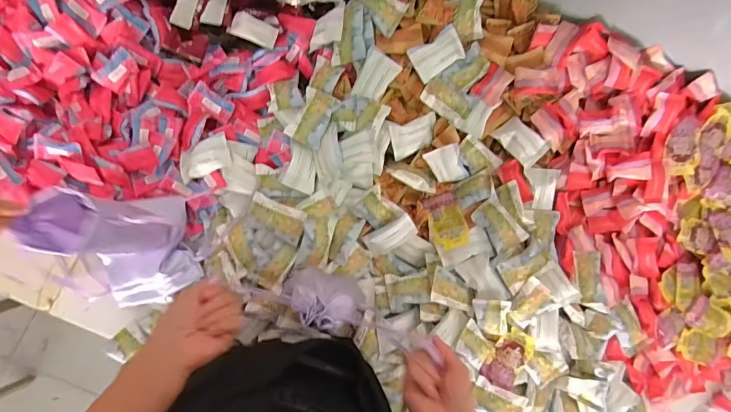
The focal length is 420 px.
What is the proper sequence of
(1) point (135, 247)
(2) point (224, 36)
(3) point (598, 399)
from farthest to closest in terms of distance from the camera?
(3) point (598, 399), (2) point (224, 36), (1) point (135, 247)

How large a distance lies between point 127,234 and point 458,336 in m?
0.441

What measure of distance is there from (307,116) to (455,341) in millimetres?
368

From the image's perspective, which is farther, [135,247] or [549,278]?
[549,278]

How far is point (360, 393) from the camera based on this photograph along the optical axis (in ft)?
1.429

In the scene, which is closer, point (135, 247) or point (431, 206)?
point (135, 247)

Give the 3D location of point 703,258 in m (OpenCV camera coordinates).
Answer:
(0.543, 0.084, 0.666)

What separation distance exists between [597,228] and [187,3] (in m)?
0.675

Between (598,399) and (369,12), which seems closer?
(369,12)

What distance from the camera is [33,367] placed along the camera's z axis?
4.497ft

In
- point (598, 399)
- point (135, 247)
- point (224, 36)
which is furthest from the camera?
point (598, 399)

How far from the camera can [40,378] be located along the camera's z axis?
1334 millimetres

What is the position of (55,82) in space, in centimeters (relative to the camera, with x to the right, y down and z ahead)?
(-40.8, -16.2, 55.6)

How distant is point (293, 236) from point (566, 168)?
1.361ft

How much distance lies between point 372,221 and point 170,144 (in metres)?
0.299

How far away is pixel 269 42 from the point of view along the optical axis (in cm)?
57.0

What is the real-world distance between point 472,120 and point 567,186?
0.602ft

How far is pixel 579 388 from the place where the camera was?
65.1 cm

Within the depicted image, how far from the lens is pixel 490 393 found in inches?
23.53

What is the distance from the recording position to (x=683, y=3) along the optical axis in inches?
26.62

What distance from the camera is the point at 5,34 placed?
0.539 m

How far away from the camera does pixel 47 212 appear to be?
0.503m

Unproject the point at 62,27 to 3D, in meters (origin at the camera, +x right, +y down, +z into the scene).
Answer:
(-0.378, -0.222, 0.526)
